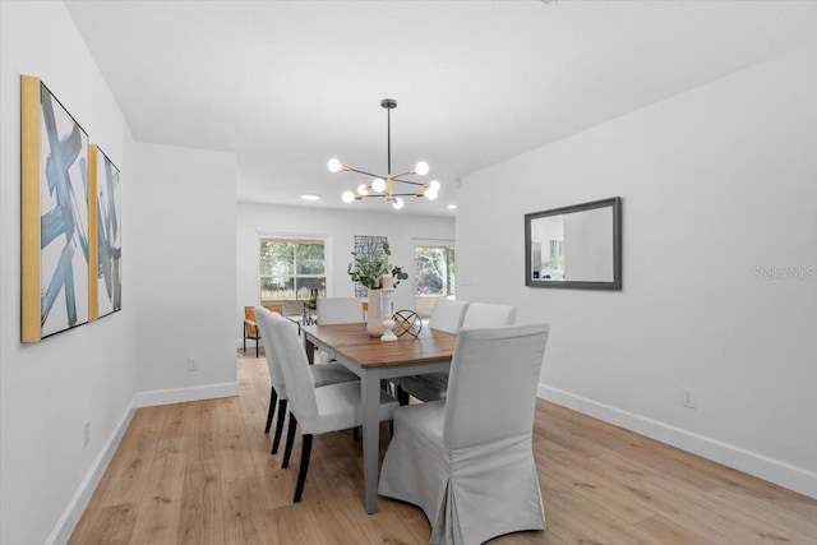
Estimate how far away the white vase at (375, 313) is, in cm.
299.0
